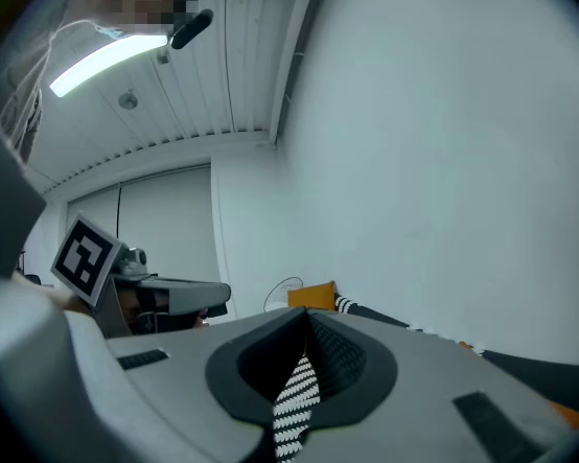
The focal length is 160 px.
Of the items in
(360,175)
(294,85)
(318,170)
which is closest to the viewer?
(360,175)

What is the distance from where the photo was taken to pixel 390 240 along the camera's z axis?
0.570 metres

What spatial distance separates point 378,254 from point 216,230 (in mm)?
1852

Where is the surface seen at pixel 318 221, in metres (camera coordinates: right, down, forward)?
(0.235, -0.086, 1.271)

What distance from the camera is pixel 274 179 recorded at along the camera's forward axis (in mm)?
2127

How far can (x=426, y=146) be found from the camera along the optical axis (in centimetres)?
34.4

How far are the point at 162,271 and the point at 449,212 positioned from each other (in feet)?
9.170

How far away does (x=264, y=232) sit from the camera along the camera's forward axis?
1.994 m

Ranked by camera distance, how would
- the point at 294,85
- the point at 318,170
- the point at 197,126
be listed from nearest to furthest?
the point at 318,170 → the point at 294,85 → the point at 197,126

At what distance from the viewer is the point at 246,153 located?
7.020 ft

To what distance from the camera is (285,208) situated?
2.074 m

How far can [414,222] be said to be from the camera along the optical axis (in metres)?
0.447

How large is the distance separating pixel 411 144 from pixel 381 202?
25.6 centimetres

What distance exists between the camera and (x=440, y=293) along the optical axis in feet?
1.165

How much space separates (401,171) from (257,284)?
6.070ft

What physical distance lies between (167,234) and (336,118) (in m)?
2.408

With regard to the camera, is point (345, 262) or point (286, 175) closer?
point (345, 262)

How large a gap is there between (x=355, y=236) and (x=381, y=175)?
36.1cm

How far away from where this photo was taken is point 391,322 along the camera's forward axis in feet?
1.826

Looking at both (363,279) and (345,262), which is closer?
(363,279)

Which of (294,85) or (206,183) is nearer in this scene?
(294,85)

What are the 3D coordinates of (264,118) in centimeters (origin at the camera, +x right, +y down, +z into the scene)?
(-37.2, -158.1, 194.2)

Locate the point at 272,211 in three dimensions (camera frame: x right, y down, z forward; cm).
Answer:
(-22.6, -25.9, 204.6)
